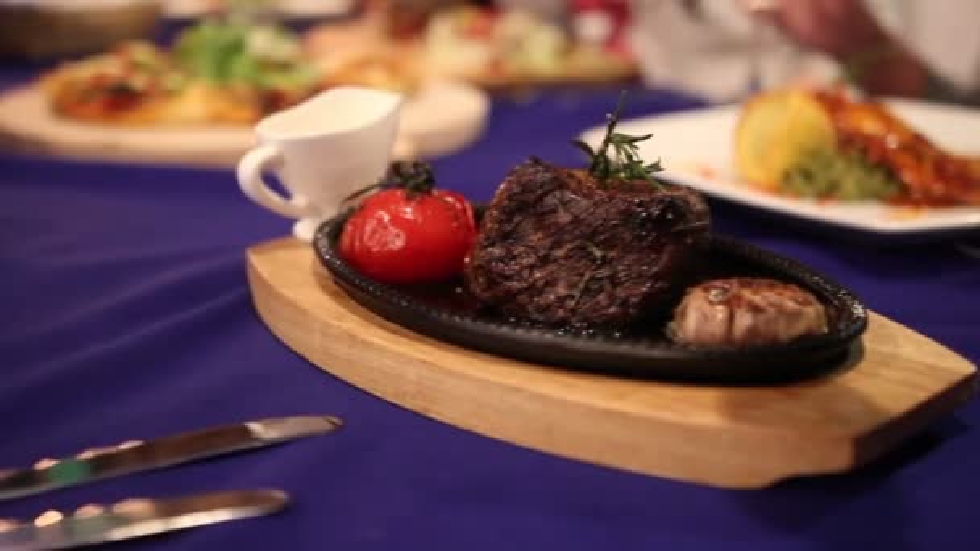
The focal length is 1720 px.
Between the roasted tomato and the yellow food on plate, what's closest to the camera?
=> the roasted tomato
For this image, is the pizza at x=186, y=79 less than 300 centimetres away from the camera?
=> yes
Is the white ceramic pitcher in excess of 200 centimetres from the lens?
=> no
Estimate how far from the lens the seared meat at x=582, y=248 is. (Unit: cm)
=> 70.8 centimetres
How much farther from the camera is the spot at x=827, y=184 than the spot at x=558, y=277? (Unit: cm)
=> 23.0 centimetres
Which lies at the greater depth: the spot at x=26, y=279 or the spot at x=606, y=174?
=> the spot at x=26, y=279
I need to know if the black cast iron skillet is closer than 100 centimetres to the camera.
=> yes
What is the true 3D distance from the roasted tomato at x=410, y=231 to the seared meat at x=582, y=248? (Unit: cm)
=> 8.5 centimetres
